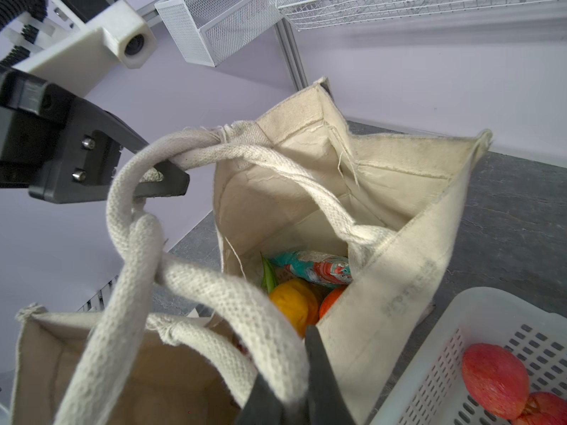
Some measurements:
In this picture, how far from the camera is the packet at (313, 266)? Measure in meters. About 0.295 m.
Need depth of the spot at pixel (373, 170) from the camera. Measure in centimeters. About 21.2 cm.
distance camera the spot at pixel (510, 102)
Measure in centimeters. About 39.2 cm.
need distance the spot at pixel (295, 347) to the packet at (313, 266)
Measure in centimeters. About 23.0 cm.
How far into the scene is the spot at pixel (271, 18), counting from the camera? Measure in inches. About 18.3 in.
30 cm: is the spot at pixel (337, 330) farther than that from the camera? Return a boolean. False
